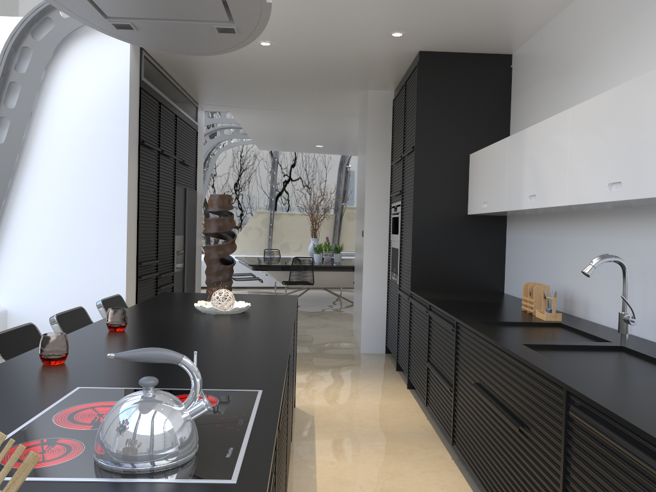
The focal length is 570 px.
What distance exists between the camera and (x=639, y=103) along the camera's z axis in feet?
7.76

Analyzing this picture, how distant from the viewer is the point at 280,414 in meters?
1.71

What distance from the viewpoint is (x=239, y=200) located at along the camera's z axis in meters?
12.7

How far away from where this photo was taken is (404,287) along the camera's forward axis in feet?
17.2

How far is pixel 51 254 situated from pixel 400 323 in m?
3.13

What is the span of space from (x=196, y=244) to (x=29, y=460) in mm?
6783

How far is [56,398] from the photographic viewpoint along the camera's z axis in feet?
5.33

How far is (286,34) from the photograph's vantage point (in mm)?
4514

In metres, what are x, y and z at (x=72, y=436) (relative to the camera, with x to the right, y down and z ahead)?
(-0.60, 0.45, 1.33)

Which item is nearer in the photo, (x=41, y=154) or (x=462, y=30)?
(x=462, y=30)

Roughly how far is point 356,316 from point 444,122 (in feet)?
10.1

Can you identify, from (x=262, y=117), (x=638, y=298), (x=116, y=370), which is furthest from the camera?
(x=262, y=117)

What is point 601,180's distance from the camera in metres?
2.65

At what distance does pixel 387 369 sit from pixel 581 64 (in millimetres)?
3256

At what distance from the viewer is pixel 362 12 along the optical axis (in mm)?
4019

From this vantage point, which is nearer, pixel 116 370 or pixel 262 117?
pixel 116 370

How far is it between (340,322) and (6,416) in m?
7.01

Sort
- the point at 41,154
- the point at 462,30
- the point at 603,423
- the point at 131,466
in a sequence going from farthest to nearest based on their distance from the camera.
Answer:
the point at 41,154 > the point at 462,30 > the point at 603,423 > the point at 131,466

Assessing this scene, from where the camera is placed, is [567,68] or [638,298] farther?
[567,68]

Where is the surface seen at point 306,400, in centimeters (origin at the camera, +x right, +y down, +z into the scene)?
(-17, 123, 452)

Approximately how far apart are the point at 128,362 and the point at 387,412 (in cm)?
261

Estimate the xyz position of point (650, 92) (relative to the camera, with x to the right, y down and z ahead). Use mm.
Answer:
(1298, -618, 2287)

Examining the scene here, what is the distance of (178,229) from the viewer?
633 cm
